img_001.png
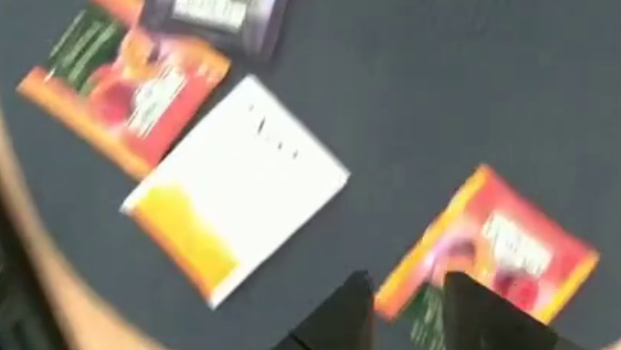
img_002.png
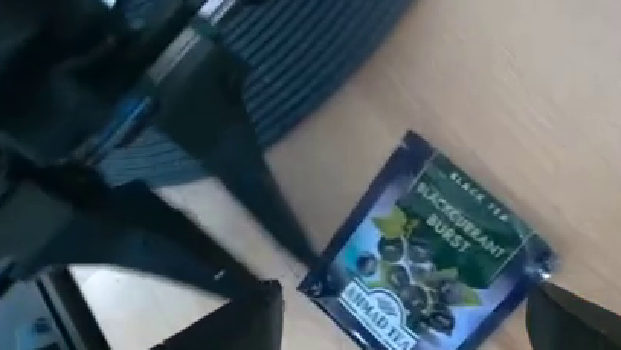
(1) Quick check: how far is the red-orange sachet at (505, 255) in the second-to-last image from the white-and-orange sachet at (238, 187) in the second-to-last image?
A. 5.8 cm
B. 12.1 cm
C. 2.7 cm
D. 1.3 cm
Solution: B
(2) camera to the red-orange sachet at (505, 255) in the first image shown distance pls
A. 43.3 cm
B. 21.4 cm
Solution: B
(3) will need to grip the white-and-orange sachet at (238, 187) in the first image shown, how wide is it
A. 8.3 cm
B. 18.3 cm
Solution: A
